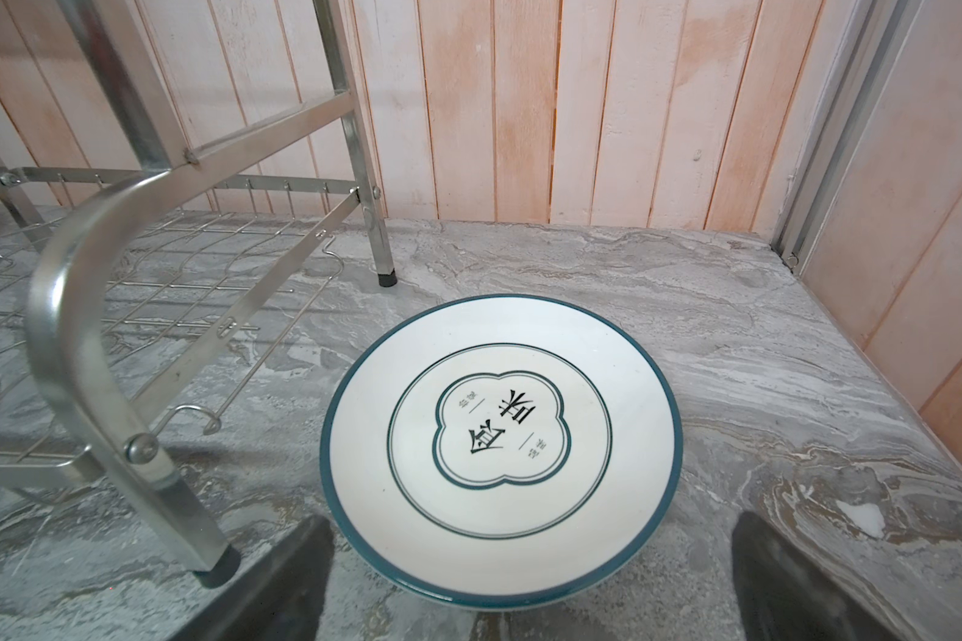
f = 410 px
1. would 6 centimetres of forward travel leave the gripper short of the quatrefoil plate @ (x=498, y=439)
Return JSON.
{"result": true}
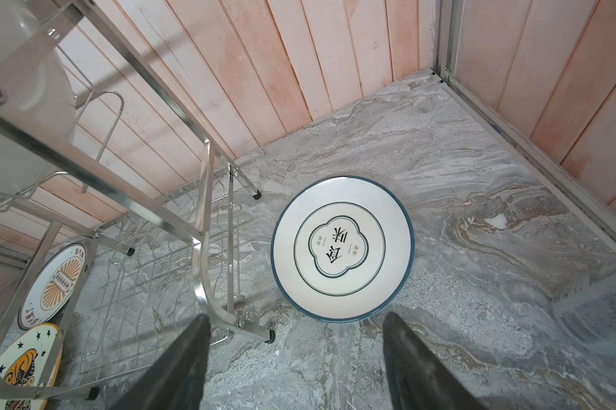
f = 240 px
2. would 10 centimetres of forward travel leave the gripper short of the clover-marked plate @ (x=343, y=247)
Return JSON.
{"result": true}
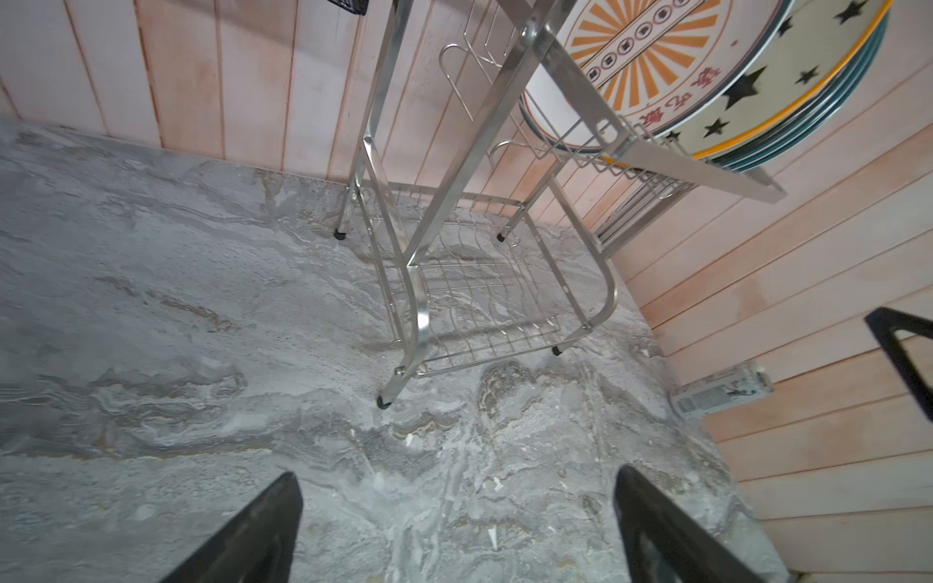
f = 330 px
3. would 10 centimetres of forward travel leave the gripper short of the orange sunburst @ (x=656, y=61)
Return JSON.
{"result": true}
